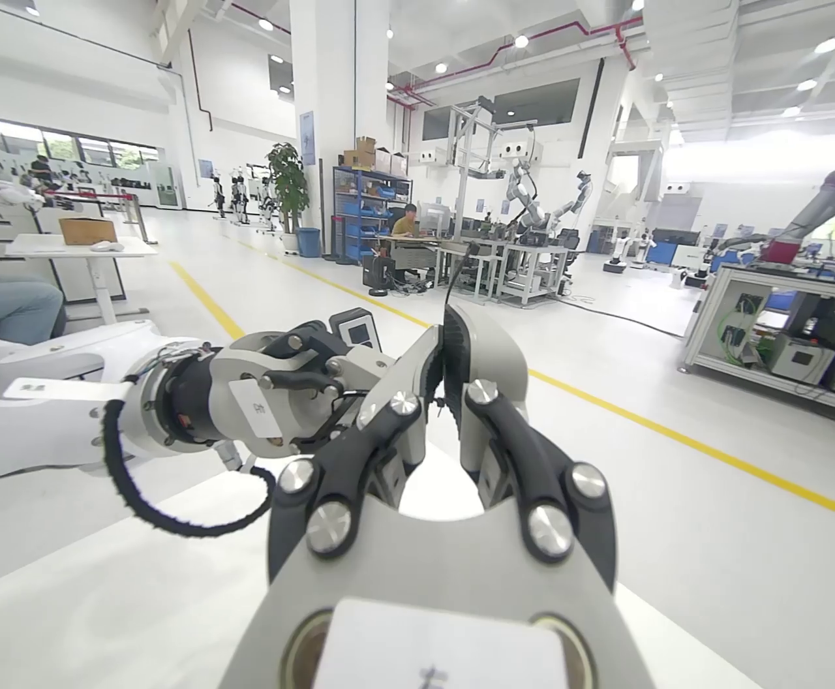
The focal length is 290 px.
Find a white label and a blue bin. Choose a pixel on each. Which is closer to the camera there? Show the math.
White label: at (404, 646), depth ≈ 4.5 cm
Blue bin: at (308, 235), depth ≈ 513.6 cm
Compare the depths: 4.5 < 513.6
Answer: white label
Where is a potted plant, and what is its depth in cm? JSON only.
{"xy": [285, 164], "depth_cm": 494.6}
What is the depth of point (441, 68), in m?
6.214
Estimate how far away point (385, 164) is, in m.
4.928
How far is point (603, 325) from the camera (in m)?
3.543
